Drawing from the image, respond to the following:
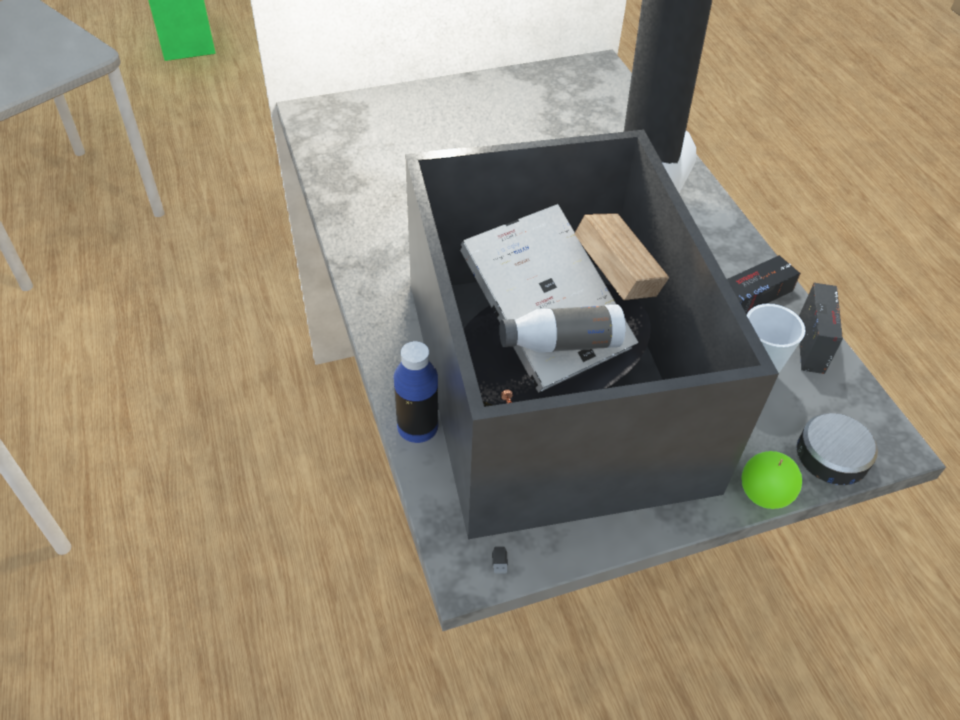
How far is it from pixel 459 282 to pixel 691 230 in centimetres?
35.6

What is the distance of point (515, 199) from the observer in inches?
43.95

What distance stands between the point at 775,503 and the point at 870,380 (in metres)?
0.273

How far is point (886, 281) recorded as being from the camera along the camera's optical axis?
2.247 m

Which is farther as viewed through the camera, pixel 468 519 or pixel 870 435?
pixel 870 435

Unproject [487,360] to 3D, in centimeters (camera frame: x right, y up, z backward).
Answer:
(0.9, -0.1, -109.7)

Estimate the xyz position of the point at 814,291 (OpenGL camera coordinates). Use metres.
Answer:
(0.432, 0.088, -1.130)

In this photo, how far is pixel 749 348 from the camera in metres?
0.865

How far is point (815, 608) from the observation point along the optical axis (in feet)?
5.446

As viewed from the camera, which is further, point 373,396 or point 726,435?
point 373,396

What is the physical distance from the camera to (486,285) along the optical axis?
0.999 metres

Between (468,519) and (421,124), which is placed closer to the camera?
(468,519)

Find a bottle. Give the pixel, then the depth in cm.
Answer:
(566, 329), 94.7 cm

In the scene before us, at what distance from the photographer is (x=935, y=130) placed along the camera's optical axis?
2.687 m

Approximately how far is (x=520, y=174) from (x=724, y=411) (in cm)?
40.4

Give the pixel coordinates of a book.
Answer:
(541,280)

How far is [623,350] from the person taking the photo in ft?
3.381

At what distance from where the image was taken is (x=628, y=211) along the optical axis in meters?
1.148

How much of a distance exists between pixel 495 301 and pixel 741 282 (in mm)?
387
